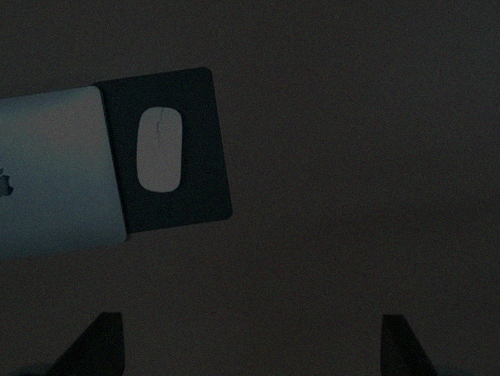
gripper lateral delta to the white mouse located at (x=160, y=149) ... left by 0.146 m
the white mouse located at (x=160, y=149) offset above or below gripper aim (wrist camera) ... up by 0.054 m
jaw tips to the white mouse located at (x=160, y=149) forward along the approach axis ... 0.414 m
